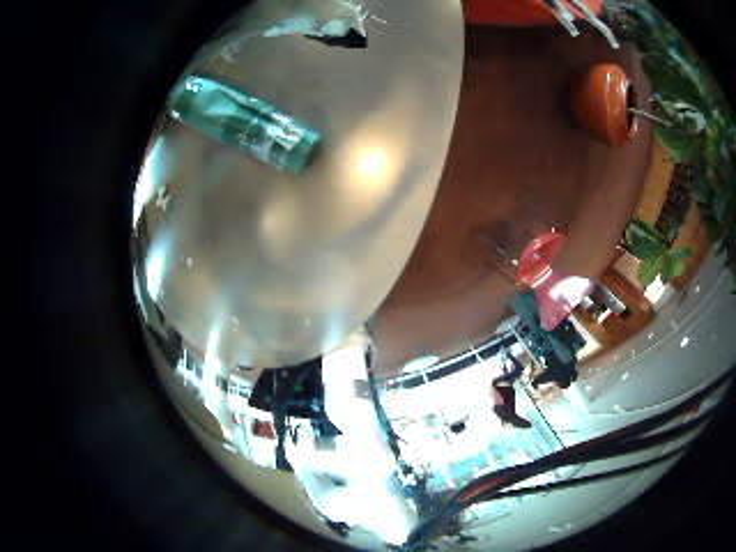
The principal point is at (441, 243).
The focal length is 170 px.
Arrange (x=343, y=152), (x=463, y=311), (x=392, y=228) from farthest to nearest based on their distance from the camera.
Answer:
(x=463, y=311) > (x=392, y=228) > (x=343, y=152)

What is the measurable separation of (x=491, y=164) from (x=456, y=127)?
327mm

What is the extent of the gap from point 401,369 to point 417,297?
1.832 meters

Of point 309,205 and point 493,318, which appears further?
point 493,318

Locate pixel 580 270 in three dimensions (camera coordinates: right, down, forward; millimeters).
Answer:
(2920, 572, 2985)

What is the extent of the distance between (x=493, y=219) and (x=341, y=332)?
4.031ft

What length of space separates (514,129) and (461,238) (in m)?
0.825

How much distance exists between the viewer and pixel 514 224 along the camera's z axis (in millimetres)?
1398

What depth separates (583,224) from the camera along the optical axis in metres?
1.950

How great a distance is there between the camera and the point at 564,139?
1.084m

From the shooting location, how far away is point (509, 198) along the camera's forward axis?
1.223m

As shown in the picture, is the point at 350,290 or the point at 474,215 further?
the point at 474,215

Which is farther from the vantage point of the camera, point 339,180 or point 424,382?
point 424,382

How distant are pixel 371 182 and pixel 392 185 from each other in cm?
1.8

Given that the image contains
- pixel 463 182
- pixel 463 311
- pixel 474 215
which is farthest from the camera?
pixel 463 311

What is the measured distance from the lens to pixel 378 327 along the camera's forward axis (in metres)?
1.525

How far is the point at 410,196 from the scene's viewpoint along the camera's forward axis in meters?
0.160

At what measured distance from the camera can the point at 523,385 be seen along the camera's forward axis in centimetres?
201.0

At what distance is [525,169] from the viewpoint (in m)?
1.123

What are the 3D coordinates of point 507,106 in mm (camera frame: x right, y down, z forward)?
(392, -818, 825)

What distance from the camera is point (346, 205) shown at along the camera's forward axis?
0.140 m

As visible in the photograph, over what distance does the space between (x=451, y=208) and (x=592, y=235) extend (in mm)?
2777

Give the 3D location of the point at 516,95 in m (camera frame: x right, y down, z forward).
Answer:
(0.456, -0.903, 0.792)
